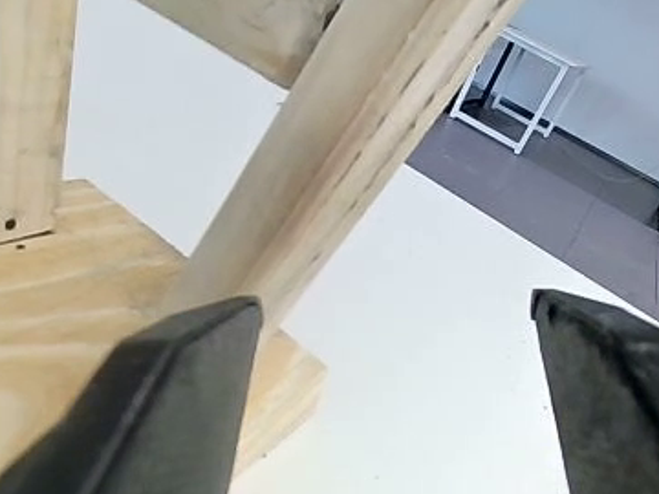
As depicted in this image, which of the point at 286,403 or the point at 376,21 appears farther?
the point at 286,403

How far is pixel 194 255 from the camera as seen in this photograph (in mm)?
162

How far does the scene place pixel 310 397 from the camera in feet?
0.768

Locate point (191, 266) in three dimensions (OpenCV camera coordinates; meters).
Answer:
(-0.037, 0.005, 0.162)

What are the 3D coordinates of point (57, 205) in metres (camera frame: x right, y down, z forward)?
(-0.102, -0.016, 0.233)

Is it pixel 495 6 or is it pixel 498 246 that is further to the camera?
pixel 498 246

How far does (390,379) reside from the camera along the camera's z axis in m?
0.272

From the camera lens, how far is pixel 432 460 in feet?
0.781

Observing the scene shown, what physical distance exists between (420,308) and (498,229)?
0.160 metres

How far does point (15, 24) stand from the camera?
0.616 ft

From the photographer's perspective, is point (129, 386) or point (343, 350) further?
point (343, 350)

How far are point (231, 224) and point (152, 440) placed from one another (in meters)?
0.091

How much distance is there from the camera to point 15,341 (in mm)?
192

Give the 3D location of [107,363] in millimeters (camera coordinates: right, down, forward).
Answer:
(-27, 15, 76)

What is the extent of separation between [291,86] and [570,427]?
0.102 meters

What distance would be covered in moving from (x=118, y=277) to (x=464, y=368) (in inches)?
6.89

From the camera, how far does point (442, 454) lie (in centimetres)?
24.1

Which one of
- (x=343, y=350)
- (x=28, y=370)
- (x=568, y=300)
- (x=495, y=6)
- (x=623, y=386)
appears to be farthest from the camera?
(x=343, y=350)

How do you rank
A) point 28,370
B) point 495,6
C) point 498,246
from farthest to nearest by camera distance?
1. point 498,246
2. point 28,370
3. point 495,6

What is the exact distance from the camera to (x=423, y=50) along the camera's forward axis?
4.81 inches

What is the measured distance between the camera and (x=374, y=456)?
23.1 cm

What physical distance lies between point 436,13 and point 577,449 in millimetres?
92

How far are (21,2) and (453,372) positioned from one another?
0.236 meters
